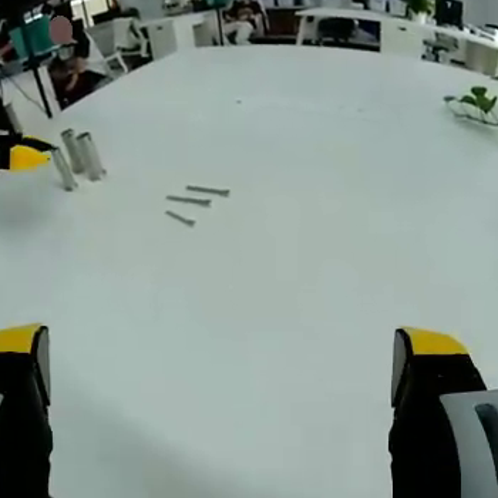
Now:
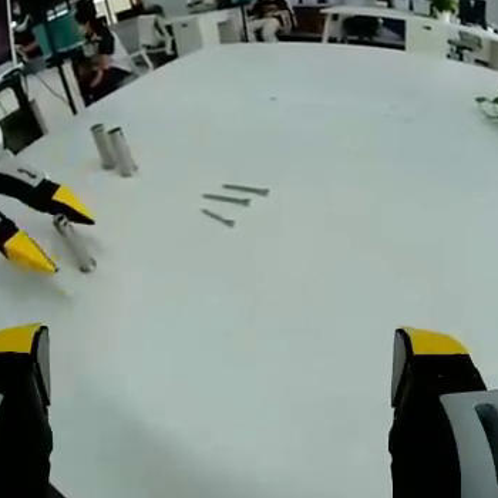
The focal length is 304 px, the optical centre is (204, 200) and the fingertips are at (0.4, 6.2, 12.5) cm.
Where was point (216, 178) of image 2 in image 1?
[182, 180]
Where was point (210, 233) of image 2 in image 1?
[176, 235]
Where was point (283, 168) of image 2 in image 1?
[253, 170]
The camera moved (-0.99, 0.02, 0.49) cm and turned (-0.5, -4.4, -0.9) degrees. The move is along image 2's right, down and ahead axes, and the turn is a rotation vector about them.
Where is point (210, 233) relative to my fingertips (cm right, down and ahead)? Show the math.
Same point in image 1: (176, 235)
Lens distortion: small
With the camera's turn undone = (176, 235) rotated by (0.5, 4.4, 0.9) degrees = (199, 232)
Shift in x = 199 - 210 = -11 px
Pixels from centre = 199 - 204 = -5 px
Depth = (focal length * move right - pixels from centre * move ahead) / shift = (304 * (-0.99) - (-5) * 0.49) / (-11) = (-300.96 - (-2.45)) / (-11) = -298.51 / (-11) = 27.1 cm
Right of the camera = (x - centre x) * depth / focal length = (210 - 204) * 27.1 / 304 = 0.5 cm
Down from the camera = (y - centre y) * depth / focal length = (233 - 200) * 27.1 / 304 = 2.9 cm
From the fingertips = (right, down, depth) - fingertips = (0.5, 2.9, 27.1) - (0.4, 6.2, 12.5) = (0.1, -3.3, 14.6) cm
Would the fingertips close on that exact spot? no
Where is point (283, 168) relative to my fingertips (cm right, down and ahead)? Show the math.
Same point in image 1: (253, 170)
Lens distortion: small
With the camera's turn undone = (253, 170) rotated by (0.5, 4.4, 0.9) degrees = (278, 168)
Shift in x = 278 - 283 = -5 px, too small to triangulate
Depth by eye ≈ 34.2 cm
Right of the camera ≈ 9.1 cm
Down from the camera ≈ -3.7 cm
From the fingertips = (right, down, depth) - fingertips = (9.1, -3.7, 34.2) - (0.4, 6.2, 12.5) = (8.7, -9.9, 21.7) cm
Would the fingertips close on that exact spot? no
